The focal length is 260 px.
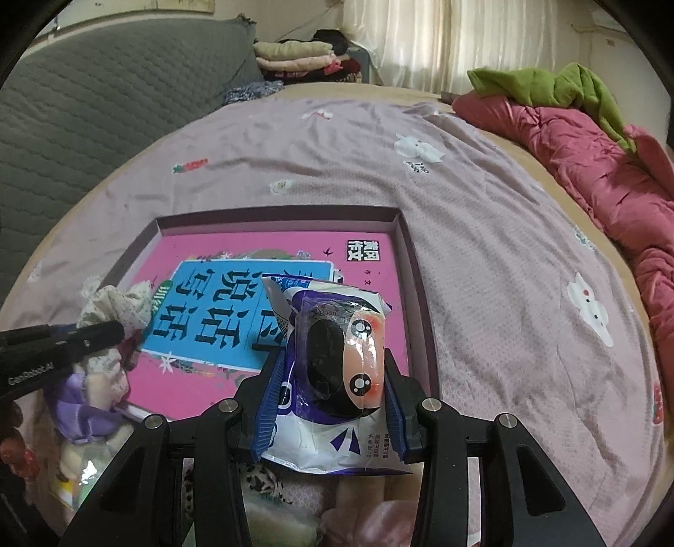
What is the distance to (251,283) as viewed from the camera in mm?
226

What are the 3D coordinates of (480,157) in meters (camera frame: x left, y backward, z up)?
(-0.286, -0.399, 0.255)

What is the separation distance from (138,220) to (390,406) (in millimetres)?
415

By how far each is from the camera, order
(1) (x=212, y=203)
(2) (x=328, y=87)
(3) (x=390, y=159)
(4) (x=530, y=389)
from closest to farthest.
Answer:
(4) (x=530, y=389) < (1) (x=212, y=203) < (3) (x=390, y=159) < (2) (x=328, y=87)

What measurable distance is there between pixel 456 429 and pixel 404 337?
0.397 ft

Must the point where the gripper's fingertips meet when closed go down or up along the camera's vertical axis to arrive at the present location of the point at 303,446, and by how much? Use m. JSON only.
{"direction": "down", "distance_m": 0.032}

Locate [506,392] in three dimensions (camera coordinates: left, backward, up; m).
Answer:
(-0.131, -0.153, -0.079)

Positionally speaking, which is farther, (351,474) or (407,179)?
(407,179)

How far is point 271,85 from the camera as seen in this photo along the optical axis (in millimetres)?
1054

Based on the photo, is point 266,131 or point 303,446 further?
point 266,131

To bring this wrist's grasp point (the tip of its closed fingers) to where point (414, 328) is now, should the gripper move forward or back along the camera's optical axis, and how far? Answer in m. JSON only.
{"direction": "forward", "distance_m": 0.046}

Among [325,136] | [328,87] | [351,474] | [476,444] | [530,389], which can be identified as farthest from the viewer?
[328,87]

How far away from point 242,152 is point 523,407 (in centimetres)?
54.4

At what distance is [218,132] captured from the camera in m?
0.52

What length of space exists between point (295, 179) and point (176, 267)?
19.9 centimetres

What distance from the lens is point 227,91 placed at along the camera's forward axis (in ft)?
3.10

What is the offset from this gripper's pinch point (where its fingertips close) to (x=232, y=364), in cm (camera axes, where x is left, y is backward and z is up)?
(7.3, -4.2, -1.8)

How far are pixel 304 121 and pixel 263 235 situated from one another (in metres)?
0.42

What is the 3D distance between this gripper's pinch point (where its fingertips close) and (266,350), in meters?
0.07

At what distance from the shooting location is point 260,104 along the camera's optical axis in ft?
2.27

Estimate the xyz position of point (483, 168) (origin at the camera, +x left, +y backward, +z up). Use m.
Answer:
(-0.279, -0.386, 0.221)

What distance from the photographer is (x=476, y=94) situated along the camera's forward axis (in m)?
0.60

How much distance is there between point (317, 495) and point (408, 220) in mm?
267

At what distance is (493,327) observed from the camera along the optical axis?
18.6cm

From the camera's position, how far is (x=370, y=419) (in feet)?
0.31

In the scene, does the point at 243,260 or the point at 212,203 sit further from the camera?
the point at 212,203

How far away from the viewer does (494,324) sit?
188mm
